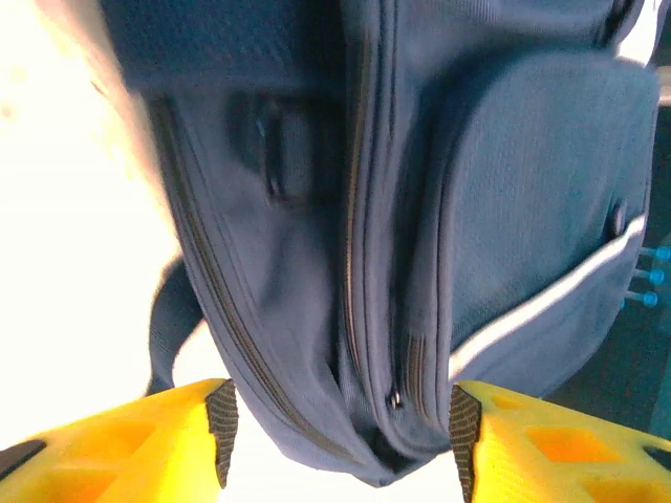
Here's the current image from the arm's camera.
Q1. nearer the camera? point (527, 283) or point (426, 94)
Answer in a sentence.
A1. Point (426, 94) is the nearer one.

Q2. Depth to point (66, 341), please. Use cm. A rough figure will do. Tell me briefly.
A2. 14 cm from the camera.

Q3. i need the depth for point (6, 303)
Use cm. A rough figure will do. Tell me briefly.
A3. Roughly 13 cm.

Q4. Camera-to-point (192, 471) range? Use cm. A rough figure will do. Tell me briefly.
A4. About 7 cm from the camera.

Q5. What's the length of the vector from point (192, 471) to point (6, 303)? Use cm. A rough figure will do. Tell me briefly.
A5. ~10 cm

